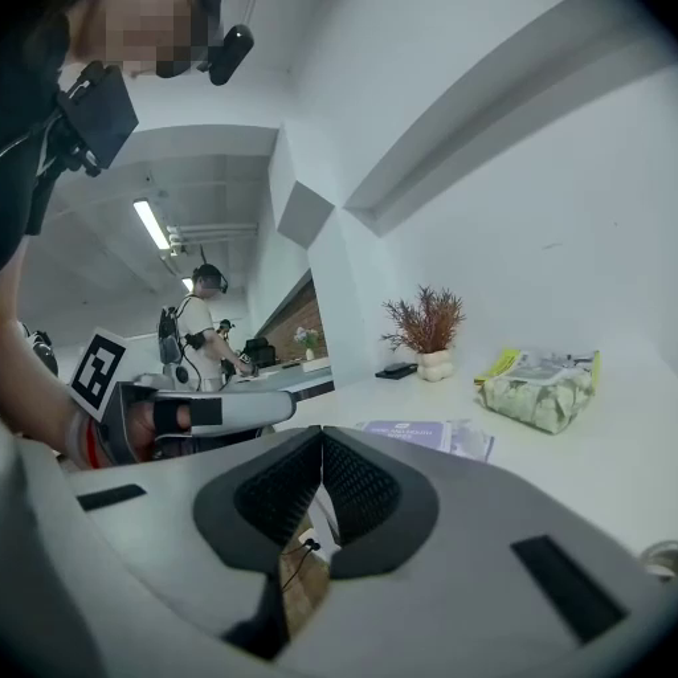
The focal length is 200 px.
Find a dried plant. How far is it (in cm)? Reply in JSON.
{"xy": [429, 323], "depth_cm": 49.5}
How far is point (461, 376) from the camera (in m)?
0.480
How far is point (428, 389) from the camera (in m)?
0.464
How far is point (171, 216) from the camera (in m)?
2.387
